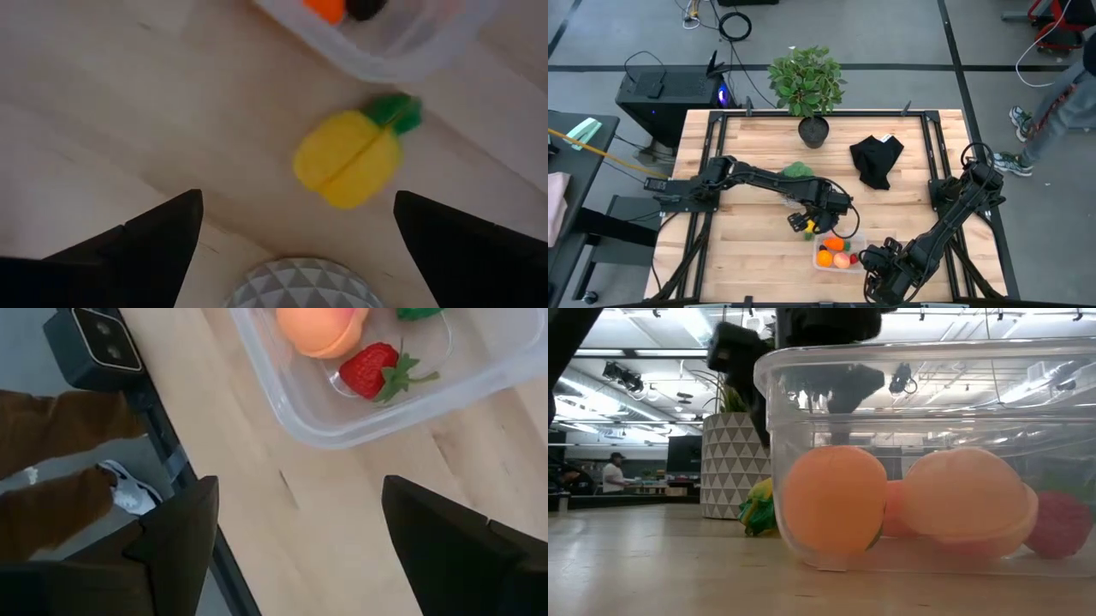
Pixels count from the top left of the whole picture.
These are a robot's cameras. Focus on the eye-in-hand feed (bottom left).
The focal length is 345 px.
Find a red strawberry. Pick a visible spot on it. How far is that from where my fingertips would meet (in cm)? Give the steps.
Where the fingertips would meet: at (307, 488), depth ≈ 10.9 cm
Red strawberry: at (372, 371), depth ≈ 18.7 cm
Ahead = object depth - fingertip depth = 18.7 - 10.9 = 7.8 cm
Right of the fingertips ≈ 4.3 cm
Down from the fingertips ≈ -5.1 cm
Distance = √(ahead² + right² + down²) = √(7.8² + 4.3² + (-5.1)²) = 10.3 cm
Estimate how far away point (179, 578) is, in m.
0.073
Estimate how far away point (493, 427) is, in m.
0.197
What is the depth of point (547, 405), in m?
0.190
